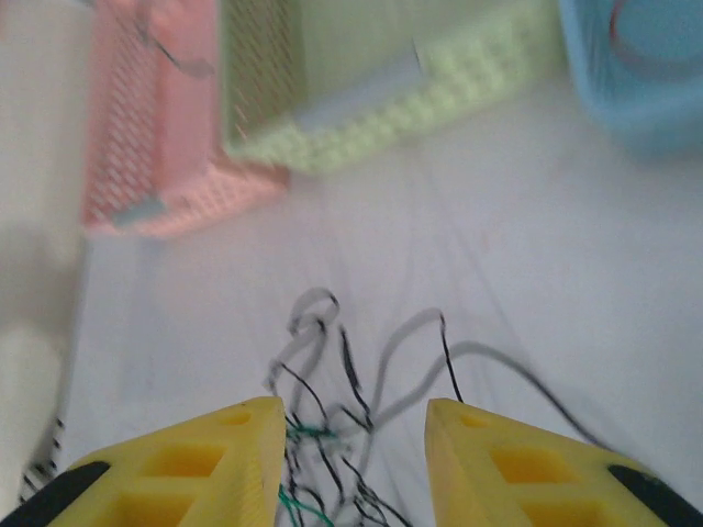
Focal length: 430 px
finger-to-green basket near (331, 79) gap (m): 0.305
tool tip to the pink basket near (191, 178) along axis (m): 0.229
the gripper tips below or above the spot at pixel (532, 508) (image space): above
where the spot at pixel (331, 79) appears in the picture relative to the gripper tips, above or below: above
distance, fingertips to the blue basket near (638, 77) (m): 0.222
